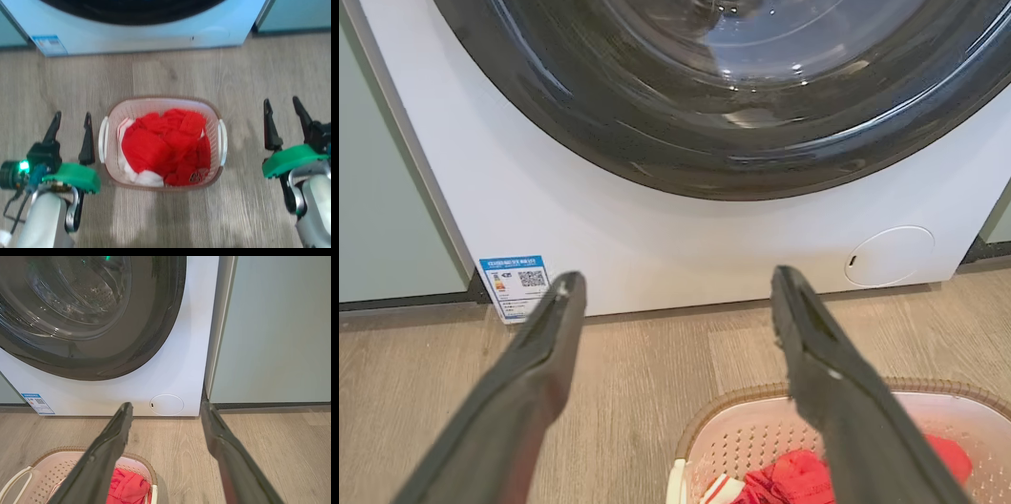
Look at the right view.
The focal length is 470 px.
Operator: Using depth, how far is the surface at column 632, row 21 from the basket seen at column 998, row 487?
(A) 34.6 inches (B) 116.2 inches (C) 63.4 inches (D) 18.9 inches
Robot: D
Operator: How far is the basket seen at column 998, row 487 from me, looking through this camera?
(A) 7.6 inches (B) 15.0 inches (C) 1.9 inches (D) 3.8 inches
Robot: B
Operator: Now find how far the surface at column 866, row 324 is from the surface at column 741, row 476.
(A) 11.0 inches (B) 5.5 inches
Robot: A
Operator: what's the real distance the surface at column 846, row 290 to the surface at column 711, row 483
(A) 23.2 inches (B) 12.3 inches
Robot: B
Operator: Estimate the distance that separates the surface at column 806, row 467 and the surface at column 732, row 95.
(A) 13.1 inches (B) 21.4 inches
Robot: A
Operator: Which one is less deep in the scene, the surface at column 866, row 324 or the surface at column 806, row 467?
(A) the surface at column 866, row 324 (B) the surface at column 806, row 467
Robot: B
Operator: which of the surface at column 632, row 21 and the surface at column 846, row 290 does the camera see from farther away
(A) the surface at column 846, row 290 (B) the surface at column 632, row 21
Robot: A
